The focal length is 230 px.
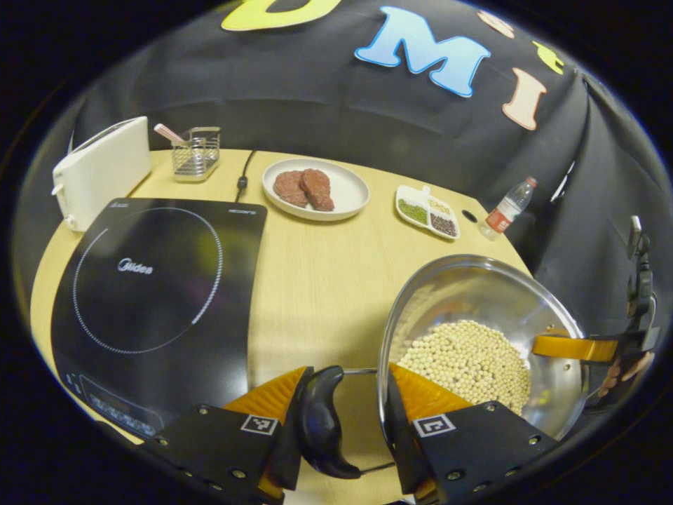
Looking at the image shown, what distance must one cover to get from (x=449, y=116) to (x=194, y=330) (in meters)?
0.846

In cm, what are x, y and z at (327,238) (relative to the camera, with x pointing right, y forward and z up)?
(-1.6, 38.2, 2.7)

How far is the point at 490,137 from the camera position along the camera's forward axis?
1.888 feet

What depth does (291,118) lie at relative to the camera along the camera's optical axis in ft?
1.714

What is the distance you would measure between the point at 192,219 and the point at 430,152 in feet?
2.387

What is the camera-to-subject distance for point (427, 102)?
0.492 metres

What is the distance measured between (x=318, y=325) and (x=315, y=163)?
1.426 feet

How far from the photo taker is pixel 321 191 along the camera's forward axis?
17.09 inches

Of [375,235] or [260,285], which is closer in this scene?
[260,285]

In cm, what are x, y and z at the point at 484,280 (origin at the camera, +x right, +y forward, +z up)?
(17.3, 21.9, -3.7)

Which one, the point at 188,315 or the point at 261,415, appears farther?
the point at 188,315

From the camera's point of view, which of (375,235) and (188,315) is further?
(375,235)

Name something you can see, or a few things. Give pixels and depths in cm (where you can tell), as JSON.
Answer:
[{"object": "cooktop", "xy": [156, 294]}, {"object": "pot", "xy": [483, 337], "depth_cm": 21.3}, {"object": "divided tray", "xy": [427, 211], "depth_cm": 52.2}, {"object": "toaster", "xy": [100, 172]}, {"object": "plate", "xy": [315, 189], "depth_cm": 42.7}, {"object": "table", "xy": [321, 280], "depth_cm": 31.8}]

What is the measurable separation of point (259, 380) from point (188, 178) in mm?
458

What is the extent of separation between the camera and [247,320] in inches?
7.93

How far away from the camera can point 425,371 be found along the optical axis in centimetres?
17.1

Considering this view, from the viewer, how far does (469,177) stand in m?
0.739

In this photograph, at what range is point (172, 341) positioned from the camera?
0.514 feet
